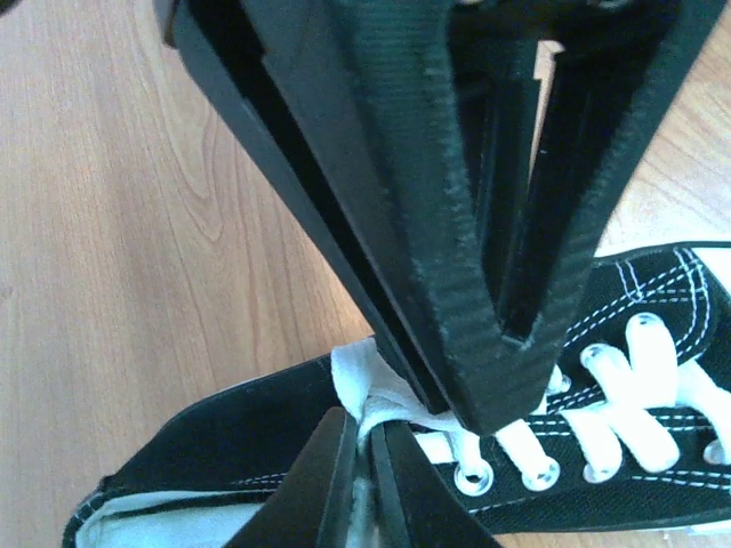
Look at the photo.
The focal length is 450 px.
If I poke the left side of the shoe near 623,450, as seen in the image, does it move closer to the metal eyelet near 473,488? No
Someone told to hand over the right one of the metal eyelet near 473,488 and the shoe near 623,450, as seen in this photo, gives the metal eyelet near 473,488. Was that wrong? Yes
